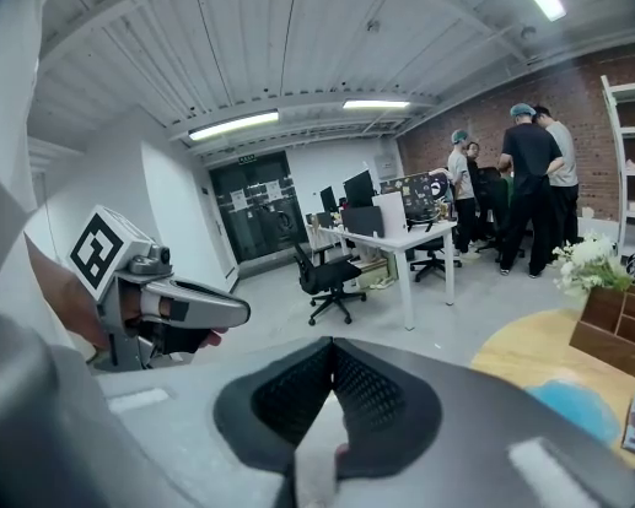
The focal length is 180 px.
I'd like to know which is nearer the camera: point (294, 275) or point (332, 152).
point (294, 275)

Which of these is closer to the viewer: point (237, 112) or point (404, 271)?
point (404, 271)

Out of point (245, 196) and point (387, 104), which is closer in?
point (387, 104)

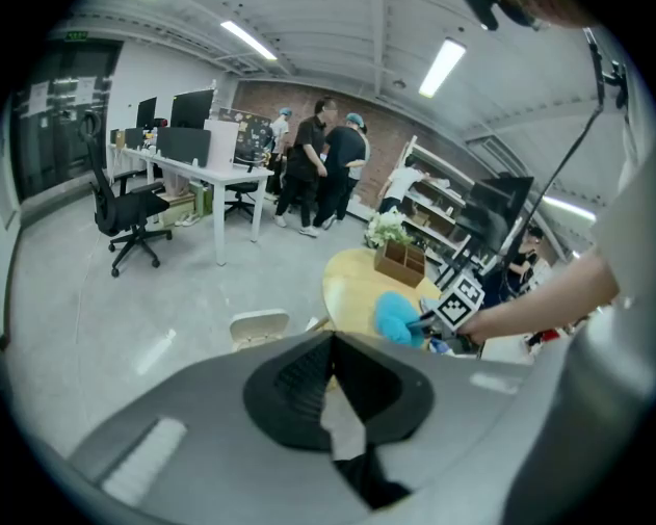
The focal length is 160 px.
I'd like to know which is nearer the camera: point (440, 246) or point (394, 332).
point (394, 332)

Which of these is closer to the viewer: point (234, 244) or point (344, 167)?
point (234, 244)

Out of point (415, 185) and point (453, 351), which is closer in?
point (453, 351)

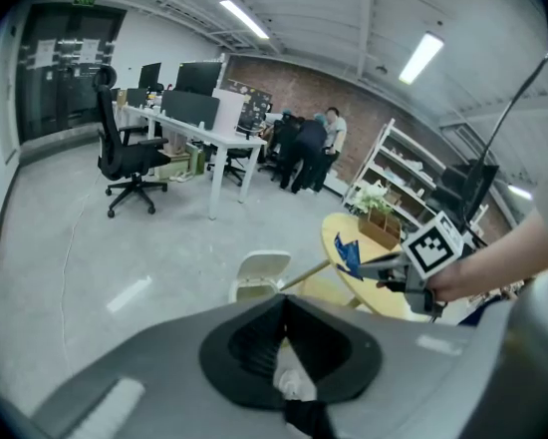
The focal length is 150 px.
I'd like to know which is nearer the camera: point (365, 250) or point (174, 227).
point (365, 250)

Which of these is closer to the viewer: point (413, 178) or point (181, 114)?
point (181, 114)

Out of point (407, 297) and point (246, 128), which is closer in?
point (407, 297)

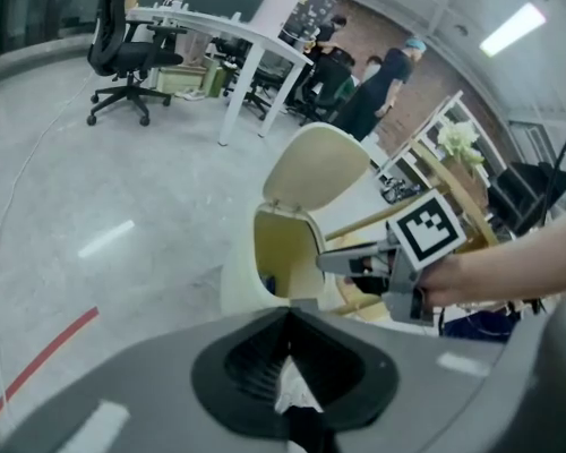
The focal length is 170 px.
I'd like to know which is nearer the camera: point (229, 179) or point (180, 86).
point (229, 179)

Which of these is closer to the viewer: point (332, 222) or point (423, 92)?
point (332, 222)

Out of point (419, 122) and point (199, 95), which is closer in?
point (199, 95)

